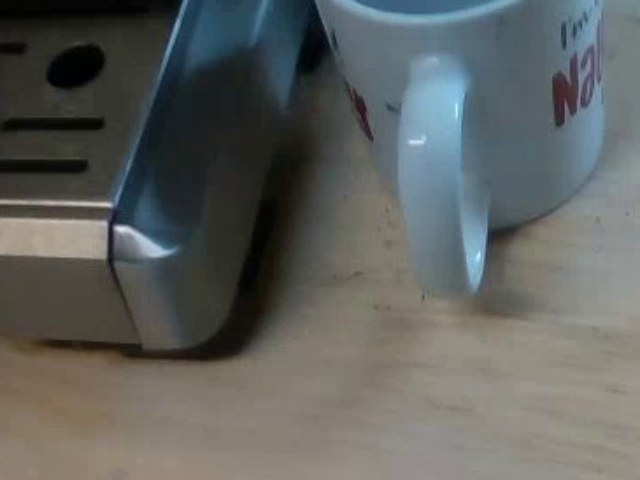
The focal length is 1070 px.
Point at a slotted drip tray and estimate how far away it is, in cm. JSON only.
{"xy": [7, 226], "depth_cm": 31.1}
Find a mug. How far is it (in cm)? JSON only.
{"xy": [455, 51], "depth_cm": 28.1}
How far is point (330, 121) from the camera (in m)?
0.38
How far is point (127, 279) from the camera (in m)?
0.31
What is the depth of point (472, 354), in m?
0.33
